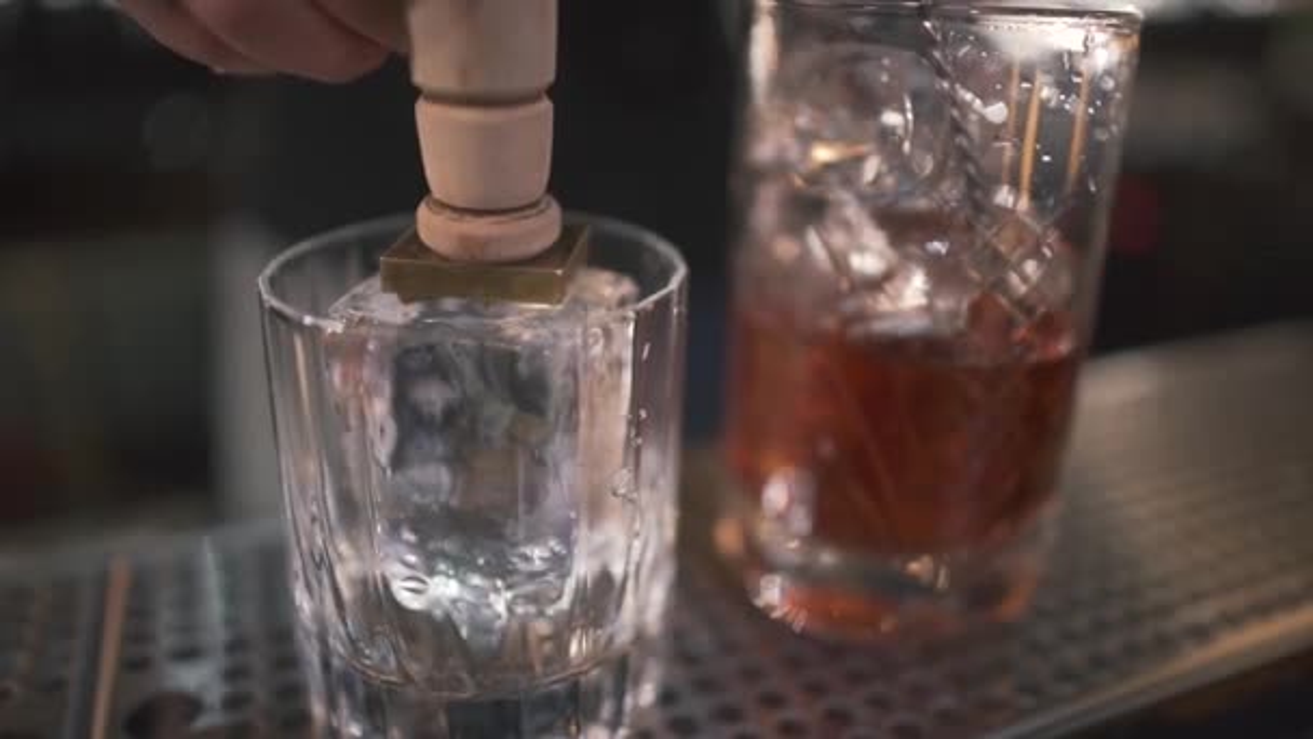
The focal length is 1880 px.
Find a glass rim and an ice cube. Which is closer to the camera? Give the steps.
Glass rim: at (404, 219), depth: about 43.9 cm
Ice cube: at (484, 459), depth: about 38.3 cm
Compare the depths: 38.3 < 43.9
Closer: ice cube
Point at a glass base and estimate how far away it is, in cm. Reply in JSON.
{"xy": [882, 584], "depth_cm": 45.6}
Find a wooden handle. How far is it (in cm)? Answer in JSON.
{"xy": [484, 152], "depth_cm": 35.9}
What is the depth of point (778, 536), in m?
0.468
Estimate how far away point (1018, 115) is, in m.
0.401
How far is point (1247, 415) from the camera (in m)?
0.597
